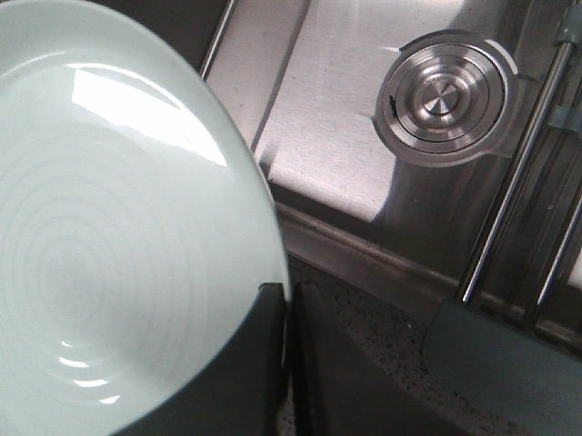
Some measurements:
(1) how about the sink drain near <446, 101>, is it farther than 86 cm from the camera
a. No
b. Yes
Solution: a. No
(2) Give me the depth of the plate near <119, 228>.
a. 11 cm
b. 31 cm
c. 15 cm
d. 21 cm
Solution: c. 15 cm
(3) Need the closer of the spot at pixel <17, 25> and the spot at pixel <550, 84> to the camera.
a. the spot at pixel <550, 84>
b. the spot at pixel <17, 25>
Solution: b. the spot at pixel <17, 25>
